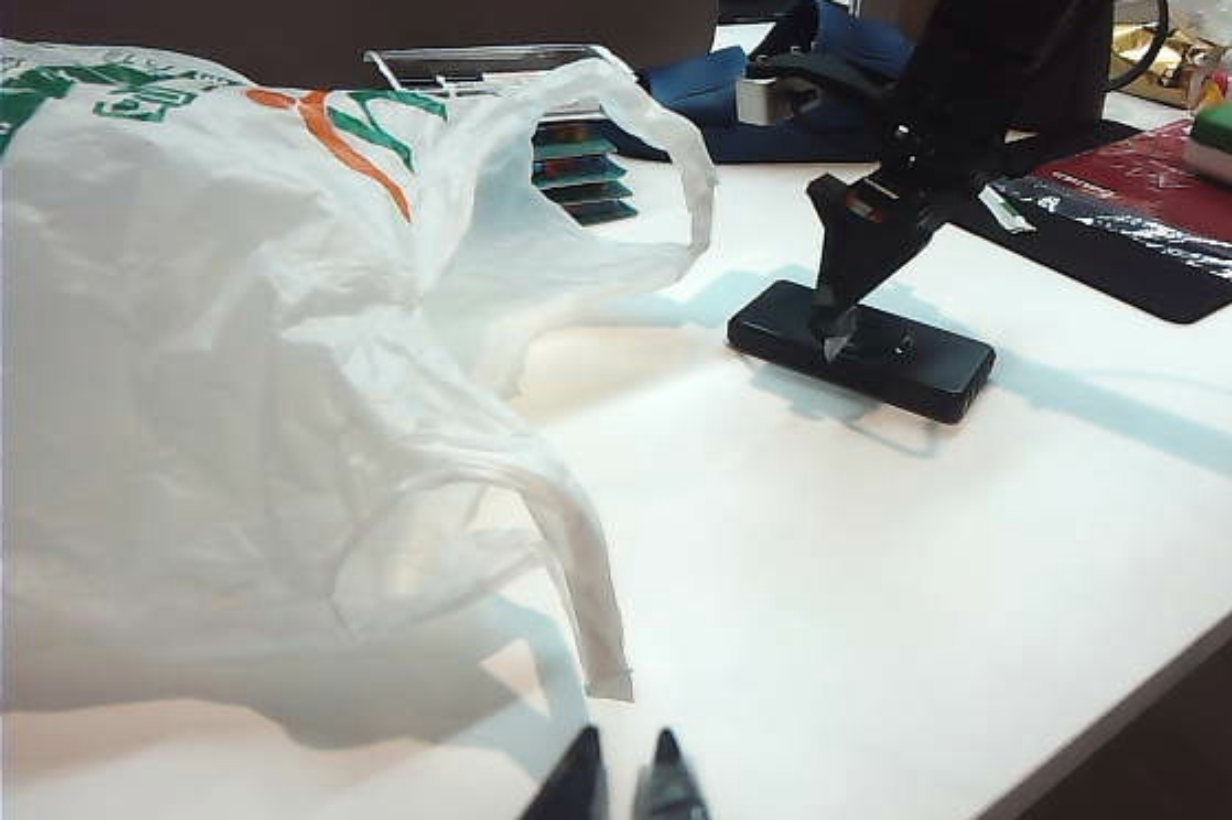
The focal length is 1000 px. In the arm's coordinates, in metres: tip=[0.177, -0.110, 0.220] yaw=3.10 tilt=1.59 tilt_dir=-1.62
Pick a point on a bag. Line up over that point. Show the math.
Bag: at (276, 292)
Going straight down, the gripper lands: below the picture
Error right in the picture ≈ -0.125 m
Error up in the picture ≈ 0.209 m
Picture right, in the arm's axes = (cos(yaw), sin(yaw)) = (cos(3.10), sin(3.10)) = (-0.999, 0.042)
Picture up, in the arm's axes = (-sin(yaw), cos(yaw)) = (-0.042, -0.999)
Move = error right × picture right + error up × picture up = -0.125 × (-0.999, 0.042) + 0.209 × (-0.042, -0.999) = (0.116, -0.214) m
New position = tip + move = (0.177, -0.110) + (0.116, -0.214) = (0.293, -0.324) m
Distance to move = √(0.116² + (-0.214)²) = 0.243 m
Lined up before moving (within 0.02 m)? 0.243 ≥ 0.02, so no
